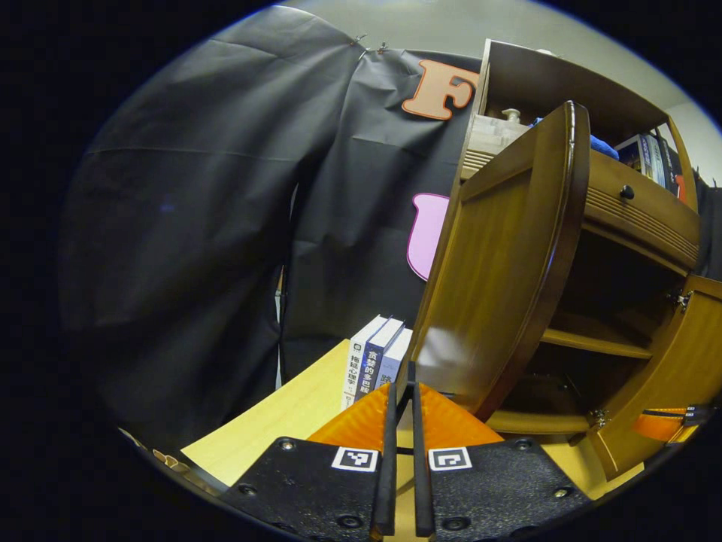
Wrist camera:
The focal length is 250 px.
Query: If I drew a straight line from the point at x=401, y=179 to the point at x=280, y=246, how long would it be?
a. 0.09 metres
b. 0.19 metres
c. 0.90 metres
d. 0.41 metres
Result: d. 0.41 metres
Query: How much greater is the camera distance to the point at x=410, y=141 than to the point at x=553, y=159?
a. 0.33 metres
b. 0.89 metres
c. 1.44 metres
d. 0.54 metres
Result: d. 0.54 metres
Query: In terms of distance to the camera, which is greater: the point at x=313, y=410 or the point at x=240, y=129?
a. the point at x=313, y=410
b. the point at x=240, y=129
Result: a. the point at x=313, y=410
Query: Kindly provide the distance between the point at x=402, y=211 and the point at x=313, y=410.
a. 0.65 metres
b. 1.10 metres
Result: a. 0.65 metres
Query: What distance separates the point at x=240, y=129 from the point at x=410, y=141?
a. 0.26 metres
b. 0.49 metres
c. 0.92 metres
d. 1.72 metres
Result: b. 0.49 metres
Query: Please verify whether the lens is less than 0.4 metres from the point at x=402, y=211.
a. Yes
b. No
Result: b. No
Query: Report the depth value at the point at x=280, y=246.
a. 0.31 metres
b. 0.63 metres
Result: b. 0.63 metres
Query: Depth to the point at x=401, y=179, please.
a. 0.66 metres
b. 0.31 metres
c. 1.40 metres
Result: a. 0.66 metres
